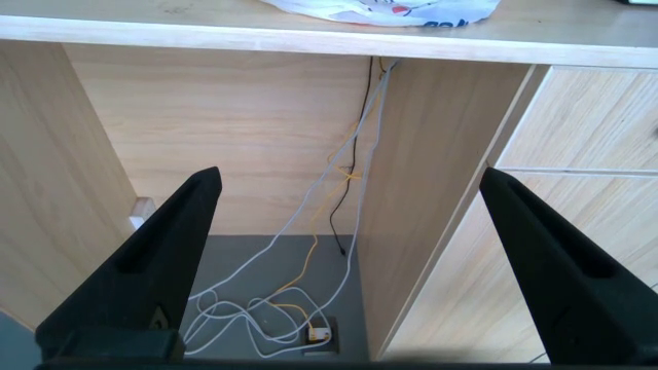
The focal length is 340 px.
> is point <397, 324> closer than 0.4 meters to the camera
No
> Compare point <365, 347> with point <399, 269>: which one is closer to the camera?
point <399, 269>
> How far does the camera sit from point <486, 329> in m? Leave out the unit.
0.756
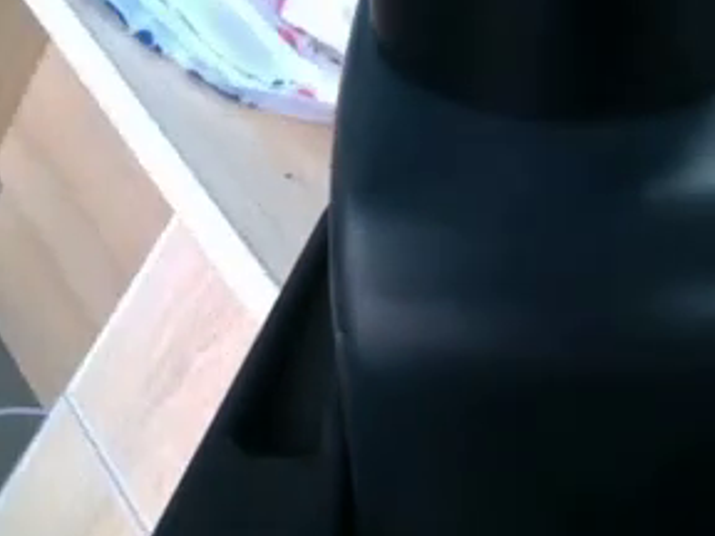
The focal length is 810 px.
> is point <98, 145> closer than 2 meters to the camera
Yes
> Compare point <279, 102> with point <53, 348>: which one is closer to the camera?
point <279, 102>
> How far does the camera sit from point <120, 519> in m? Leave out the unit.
0.387
